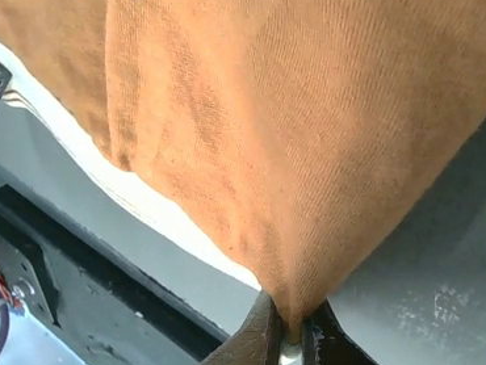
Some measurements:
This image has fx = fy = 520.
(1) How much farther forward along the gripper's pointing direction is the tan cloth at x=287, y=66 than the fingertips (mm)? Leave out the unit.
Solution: 7
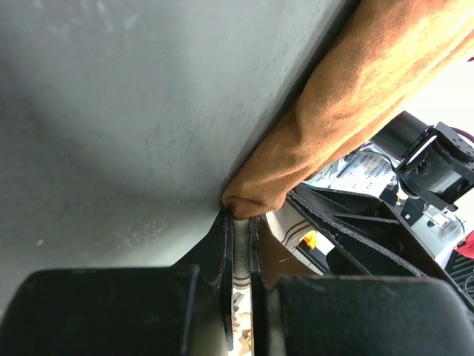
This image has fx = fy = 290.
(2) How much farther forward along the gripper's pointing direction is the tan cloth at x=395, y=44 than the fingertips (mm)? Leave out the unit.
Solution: 5
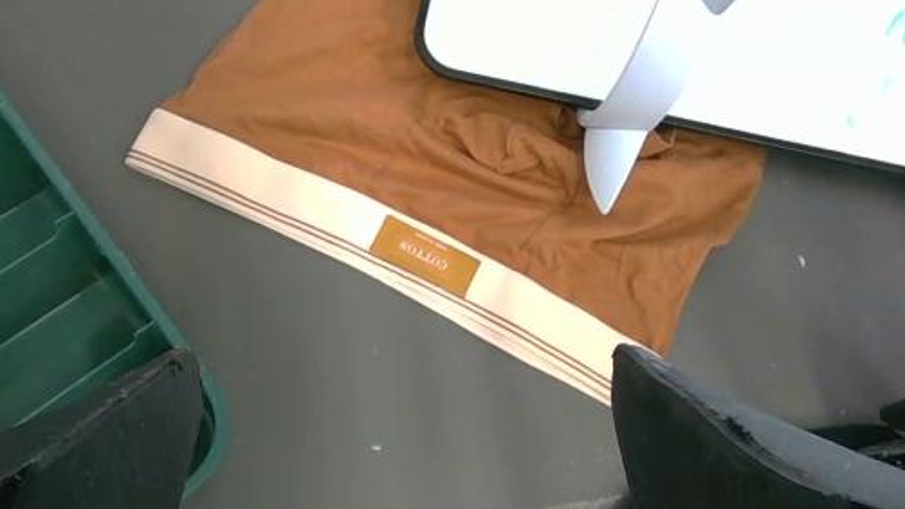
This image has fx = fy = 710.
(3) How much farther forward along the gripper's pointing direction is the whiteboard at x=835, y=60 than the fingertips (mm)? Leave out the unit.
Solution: 266
